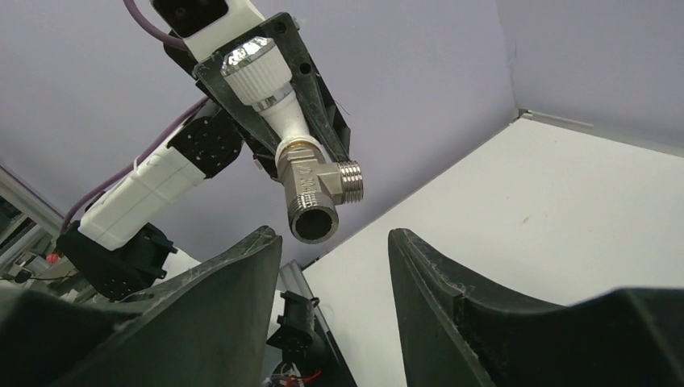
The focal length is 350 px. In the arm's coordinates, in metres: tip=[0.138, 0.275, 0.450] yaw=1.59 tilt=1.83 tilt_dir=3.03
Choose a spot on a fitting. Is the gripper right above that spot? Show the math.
Fitting: at (323, 185)
Going straight down, the gripper lands at: (333, 234)
Gap right in the image ≈ 0.004 m
Gap up in the image ≈ 0.013 m
Image right, in the arm's axes = (cos(yaw), sin(yaw)) = (cos(1.59), sin(1.59)) = (-0.019, 1.000)
Image up, in the arm's axes = (-sin(yaw), cos(yaw)) = (-1.000, -0.019)
Move = gap right · image right + gap up · image up = 0.004 · (-0.019, 1.000) + 0.013 · (-1.000, -0.019) = (-0.013, 0.004) m
Target = tip + move = (0.138, 0.275) + (-0.013, 0.004) = (0.125, 0.279) m
Length of the move = √((-0.013)² + 0.004²) = 0.014 m
Lined up (within 0.02 m)? 0.014 < 0.02, so yes
